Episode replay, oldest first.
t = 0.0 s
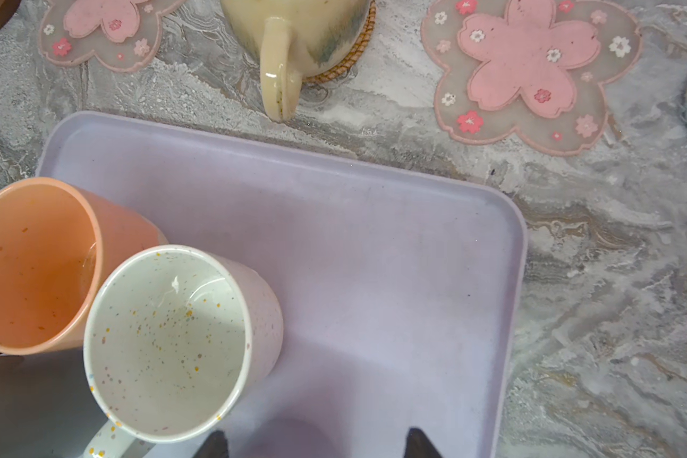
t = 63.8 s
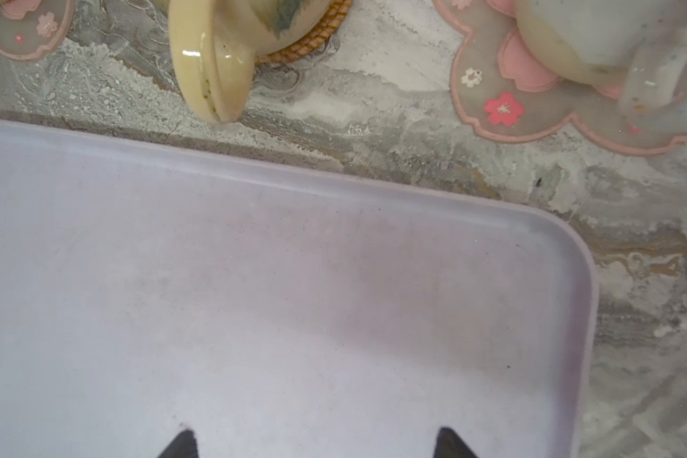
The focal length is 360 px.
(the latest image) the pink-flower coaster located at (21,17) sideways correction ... left: 19 centimetres
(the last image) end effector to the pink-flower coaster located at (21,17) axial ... 21 centimetres
